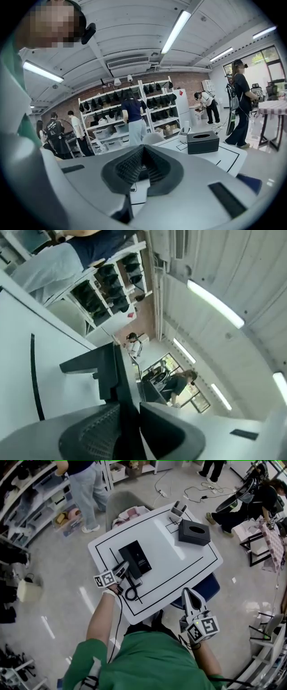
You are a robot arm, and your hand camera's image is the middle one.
Input: Taking point (66, 346) as the reference, how far behind it is point (211, 406) in depth? Report lengths in m. No need to be exact.
Output: 4.1 m
Input: How much distance separates the camera from point (187, 346)? Report lengths in m. No need to be exact.
Output: 4.4 m
Input: How far does the camera sit from point (220, 348)? Report lengths in m. No need to be exact.
Output: 2.8 m
Input: Could you estimate how far point (205, 377) is from the camera? Report lengths in m. No need to be exact.
Output: 4.6 m
Input: Please report the distance between the lens and point (190, 344). Report lengths in m. No need to be exact.
Output: 3.9 m
